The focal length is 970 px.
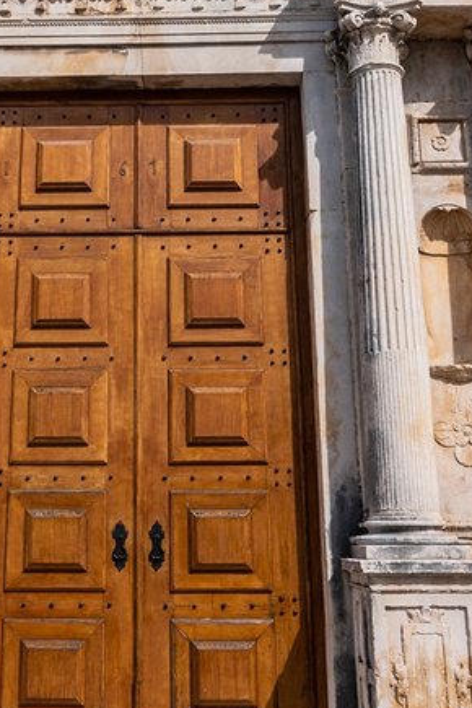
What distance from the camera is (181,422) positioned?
17.6 feet

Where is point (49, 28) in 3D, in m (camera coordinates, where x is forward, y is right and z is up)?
(5.56, -1.11, 1.94)

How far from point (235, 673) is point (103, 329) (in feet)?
6.38

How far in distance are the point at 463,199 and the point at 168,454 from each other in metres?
2.18

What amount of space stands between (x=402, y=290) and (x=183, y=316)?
48.2 inches

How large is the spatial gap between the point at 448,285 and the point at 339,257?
627 mm

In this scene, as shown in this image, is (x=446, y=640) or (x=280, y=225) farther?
(x=280, y=225)

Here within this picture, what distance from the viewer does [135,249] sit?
5.52 metres

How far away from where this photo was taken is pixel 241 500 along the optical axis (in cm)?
531

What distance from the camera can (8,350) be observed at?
5.40 m

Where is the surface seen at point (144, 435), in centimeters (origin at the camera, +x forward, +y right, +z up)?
(532, -51, -44)

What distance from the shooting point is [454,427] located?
5.29 m

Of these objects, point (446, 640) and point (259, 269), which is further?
point (259, 269)

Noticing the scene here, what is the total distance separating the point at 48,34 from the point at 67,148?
0.69 meters

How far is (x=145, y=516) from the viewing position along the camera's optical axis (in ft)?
17.2

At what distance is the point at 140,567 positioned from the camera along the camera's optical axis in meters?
5.20

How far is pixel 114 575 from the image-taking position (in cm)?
519

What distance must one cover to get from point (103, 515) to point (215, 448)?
705 millimetres

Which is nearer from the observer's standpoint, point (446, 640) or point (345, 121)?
point (446, 640)

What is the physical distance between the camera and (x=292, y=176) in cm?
569

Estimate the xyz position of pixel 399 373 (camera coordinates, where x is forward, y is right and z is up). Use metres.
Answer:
(4.97, 0.81, -0.09)
